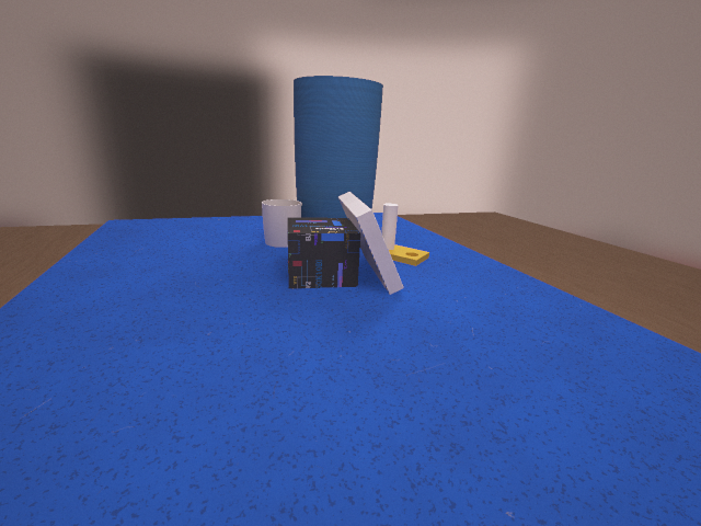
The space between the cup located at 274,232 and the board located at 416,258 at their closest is 10.8 centimetres.
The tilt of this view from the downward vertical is 70 deg.
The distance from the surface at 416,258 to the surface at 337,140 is 20.5 centimetres.
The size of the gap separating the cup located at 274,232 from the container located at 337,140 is 1.4 centimetres.
